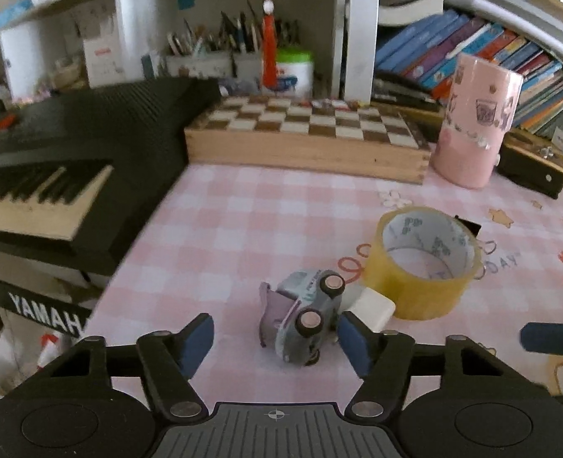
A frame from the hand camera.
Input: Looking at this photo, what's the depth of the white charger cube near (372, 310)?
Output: Approximately 18.3 centimeters.
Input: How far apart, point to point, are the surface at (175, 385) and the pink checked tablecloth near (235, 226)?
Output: 21.9 centimeters
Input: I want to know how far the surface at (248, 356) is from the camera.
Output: The surface at (248, 356) sits about 18.5 centimeters away.
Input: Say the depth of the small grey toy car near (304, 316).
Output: 16.2 centimeters from the camera.
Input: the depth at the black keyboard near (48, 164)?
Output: Depth: 35.0 centimeters.
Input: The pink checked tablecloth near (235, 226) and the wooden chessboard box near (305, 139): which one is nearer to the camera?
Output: Looks like the pink checked tablecloth.
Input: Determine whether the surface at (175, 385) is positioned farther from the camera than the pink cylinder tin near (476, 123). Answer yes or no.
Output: no
